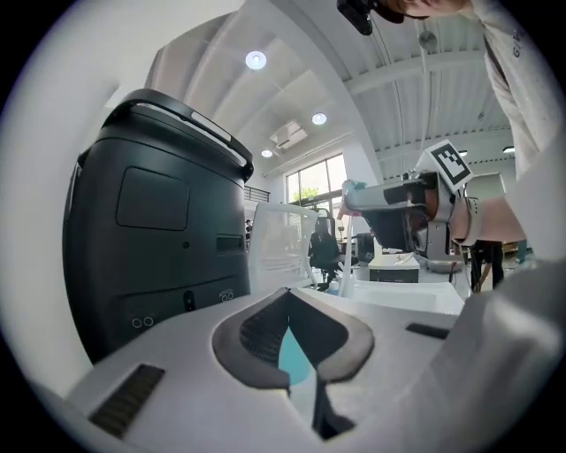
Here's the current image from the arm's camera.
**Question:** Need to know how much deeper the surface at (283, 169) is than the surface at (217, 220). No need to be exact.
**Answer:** 5.8 metres

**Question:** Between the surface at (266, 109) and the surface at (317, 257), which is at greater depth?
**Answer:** The surface at (266, 109)

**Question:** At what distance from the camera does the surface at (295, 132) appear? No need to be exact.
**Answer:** 4.5 metres

